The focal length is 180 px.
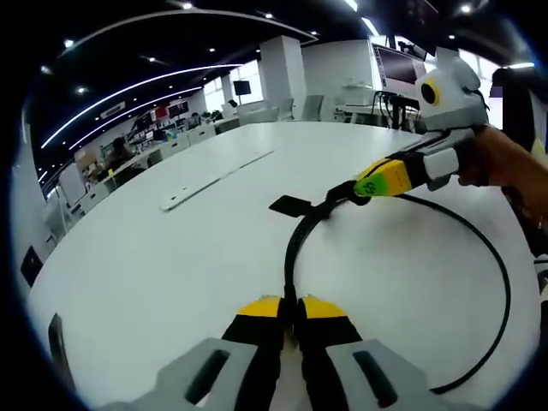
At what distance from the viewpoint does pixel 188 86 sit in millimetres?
4757

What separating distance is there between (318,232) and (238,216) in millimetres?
105

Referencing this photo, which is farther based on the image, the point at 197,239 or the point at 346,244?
the point at 197,239

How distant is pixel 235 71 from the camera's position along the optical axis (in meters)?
4.563

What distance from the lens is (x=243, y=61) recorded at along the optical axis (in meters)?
3.968

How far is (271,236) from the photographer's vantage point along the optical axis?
0.188m

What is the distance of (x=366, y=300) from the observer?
11.5 cm

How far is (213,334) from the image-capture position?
0.105 m

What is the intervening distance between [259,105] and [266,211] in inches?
98.38

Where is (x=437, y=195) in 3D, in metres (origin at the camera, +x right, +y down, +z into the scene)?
(0.223, -0.022, 0.202)

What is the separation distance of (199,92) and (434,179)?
7796 mm

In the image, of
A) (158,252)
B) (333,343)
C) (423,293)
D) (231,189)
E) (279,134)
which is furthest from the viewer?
(279,134)

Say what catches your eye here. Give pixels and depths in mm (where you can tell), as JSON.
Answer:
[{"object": "wide white desk", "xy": [171, 257], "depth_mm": 177}, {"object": "round charging cable", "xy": [509, 292]}]

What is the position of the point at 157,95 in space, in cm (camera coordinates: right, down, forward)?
(-448.4, -396.8, 404.7)

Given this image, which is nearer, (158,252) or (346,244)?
(346,244)

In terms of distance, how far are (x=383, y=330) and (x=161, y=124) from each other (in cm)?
740.2

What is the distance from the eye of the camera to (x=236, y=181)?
0.319 m

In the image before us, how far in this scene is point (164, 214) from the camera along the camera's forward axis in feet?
0.854
